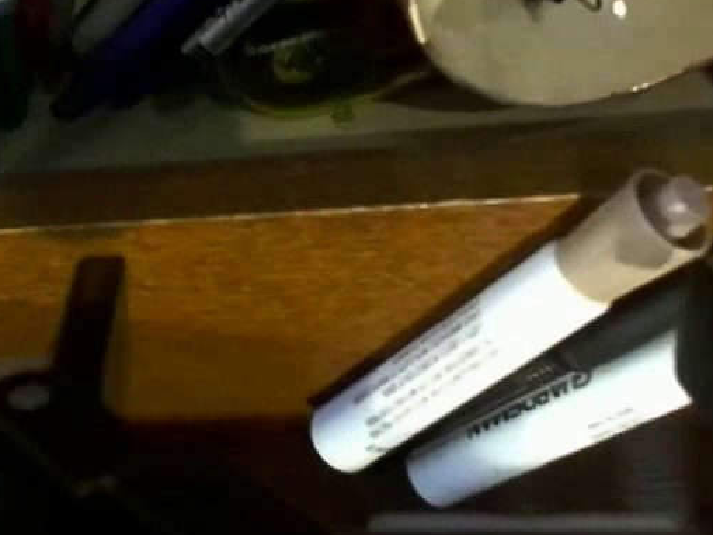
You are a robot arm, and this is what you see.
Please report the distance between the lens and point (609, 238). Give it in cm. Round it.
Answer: Looks like 19 centimetres.
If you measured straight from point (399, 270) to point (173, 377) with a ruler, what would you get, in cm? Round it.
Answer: Roughly 7 centimetres.
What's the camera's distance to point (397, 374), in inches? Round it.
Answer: 9 inches, roughly.
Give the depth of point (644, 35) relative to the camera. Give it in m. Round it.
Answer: Looks like 0.26 metres.
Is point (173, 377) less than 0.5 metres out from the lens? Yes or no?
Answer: yes
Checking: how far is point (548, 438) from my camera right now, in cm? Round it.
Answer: Its depth is about 25 centimetres.
